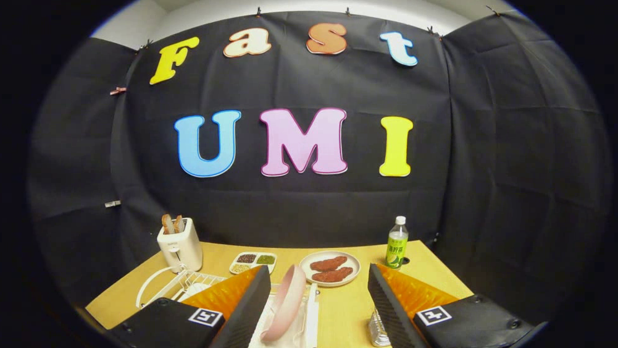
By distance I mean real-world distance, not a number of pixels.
The segment joining the spot at pixel (171, 77) and the spot at pixel (329, 58) has a length of 77.3 cm.
From the viewpoint of this photo, the spot at pixel (489, 162) is 63.3 cm away.
Weighing the spot at pixel (205, 316) against the spot at pixel (310, 49) for camera distance, the nearer is the spot at pixel (205, 316).
The 3D distance between the spot at pixel (205, 316) and the spot at pixel (363, 59) comes to 103.3 cm.
Going straight from the spot at pixel (310, 49) to the spot at pixel (489, 162) covers 99.5 cm.
The distance between the camera and the spot at pixel (329, 58) comes out to 76.2 cm.
From the viewpoint of this photo, the spot at pixel (171, 77) is 70.8 cm away.
The spot at pixel (409, 208) lies at roughly 85.1 cm from the camera.
